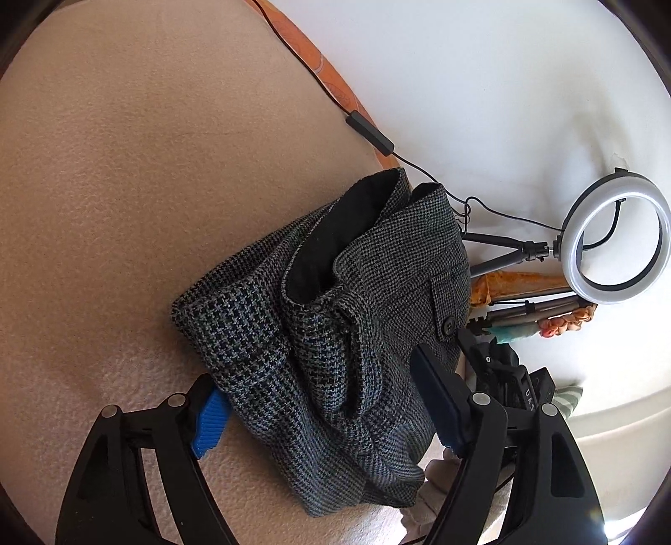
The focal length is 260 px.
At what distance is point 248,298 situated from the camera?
0.088 metres

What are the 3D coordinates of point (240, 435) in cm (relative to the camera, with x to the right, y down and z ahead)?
(-4.5, 7.8, 10.6)

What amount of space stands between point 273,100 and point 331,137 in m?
0.072

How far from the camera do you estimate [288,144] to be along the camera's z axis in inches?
7.02

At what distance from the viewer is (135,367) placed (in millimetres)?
80

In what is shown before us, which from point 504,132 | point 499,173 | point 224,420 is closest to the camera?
point 224,420

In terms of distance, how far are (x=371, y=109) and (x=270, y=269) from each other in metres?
0.336

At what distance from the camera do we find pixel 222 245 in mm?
125

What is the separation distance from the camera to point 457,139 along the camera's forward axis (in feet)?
0.981

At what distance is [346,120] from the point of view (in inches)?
10.15

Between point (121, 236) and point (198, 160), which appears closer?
point (121, 236)

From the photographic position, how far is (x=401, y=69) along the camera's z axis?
25.5 centimetres

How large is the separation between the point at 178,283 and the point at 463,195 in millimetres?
398

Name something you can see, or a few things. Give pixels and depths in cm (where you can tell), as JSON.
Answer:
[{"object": "pants", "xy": [336, 336], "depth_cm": 9.9}, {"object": "blanket", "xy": [105, 189]}]

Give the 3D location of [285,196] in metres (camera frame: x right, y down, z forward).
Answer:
(-0.031, -0.055, 0.167)

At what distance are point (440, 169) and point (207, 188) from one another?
0.342 meters

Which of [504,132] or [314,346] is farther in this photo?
[504,132]

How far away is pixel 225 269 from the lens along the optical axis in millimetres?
110
